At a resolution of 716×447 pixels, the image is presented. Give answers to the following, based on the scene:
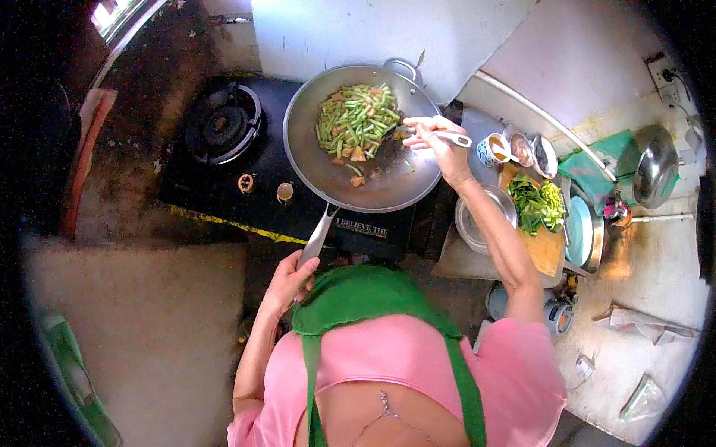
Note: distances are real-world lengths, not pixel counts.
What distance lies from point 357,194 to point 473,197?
0.252 meters

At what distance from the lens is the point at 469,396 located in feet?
0.486

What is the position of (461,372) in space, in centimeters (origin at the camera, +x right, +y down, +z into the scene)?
(9.1, 14.0, 17.5)

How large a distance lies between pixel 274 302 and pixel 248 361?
120mm

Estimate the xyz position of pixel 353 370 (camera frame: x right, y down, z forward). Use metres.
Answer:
(-0.013, 0.138, 0.189)

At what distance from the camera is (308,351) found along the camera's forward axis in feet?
0.669

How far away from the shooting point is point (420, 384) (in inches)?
6.64

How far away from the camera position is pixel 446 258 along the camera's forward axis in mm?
553

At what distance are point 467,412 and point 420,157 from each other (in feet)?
1.681

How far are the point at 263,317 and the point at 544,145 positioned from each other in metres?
0.937

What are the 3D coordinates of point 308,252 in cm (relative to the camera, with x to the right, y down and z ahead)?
(-10.3, 4.4, 39.1)

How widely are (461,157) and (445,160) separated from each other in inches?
1.26

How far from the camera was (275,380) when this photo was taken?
19.1 centimetres

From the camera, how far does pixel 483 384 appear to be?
154 mm

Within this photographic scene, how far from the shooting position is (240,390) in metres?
0.267

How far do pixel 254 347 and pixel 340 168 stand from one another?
0.409 m

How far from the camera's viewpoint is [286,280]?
34.8 centimetres

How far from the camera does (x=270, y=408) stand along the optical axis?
16.6 cm
